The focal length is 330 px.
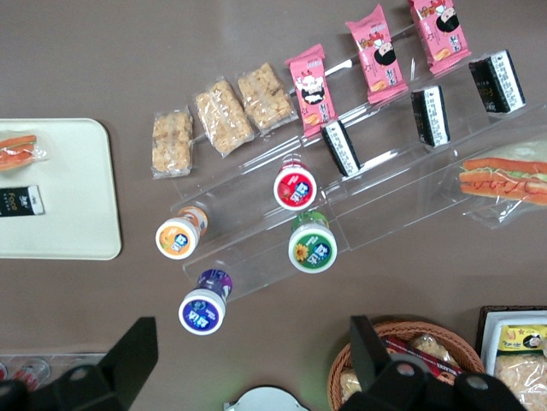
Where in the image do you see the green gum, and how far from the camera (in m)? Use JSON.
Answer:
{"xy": [312, 247], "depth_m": 0.370}

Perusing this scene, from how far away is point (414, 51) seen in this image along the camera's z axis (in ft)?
1.715

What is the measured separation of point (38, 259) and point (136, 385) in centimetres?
68.8

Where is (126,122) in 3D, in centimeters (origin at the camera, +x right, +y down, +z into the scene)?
(-26.6, -14.7, 58.0)

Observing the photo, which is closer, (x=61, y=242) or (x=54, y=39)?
(x=54, y=39)

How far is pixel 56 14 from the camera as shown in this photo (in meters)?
0.544

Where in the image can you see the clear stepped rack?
(376, 215)

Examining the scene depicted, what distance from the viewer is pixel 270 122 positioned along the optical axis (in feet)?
1.674

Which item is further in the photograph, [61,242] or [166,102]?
[61,242]

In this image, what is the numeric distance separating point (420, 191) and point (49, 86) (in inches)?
26.63

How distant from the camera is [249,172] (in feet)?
1.926

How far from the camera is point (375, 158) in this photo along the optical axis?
0.570 metres

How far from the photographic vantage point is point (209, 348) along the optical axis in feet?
2.238

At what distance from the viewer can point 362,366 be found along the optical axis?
11.6 centimetres

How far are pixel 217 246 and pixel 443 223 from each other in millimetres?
416

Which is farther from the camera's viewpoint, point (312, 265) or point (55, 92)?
point (55, 92)

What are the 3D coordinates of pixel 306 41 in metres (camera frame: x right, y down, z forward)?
(0.047, -0.266, 0.530)

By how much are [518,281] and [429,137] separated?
15.25 inches

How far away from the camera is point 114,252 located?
2.096 ft
